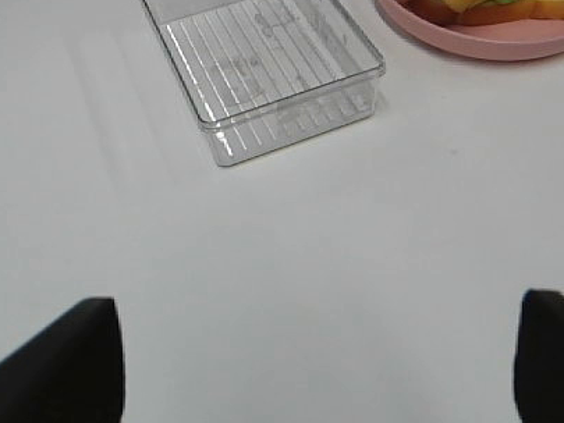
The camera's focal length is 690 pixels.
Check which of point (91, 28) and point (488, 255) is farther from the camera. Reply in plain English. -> In terms of distance to the camera, between point (91, 28) and point (488, 255) the larger belongs to point (91, 28).
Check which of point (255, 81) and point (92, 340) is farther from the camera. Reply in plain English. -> In terms of distance to the camera, between point (255, 81) and point (92, 340) the larger belongs to point (255, 81).
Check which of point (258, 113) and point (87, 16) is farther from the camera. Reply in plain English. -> In terms of distance to the camera, between point (258, 113) and point (87, 16) the larger belongs to point (87, 16).
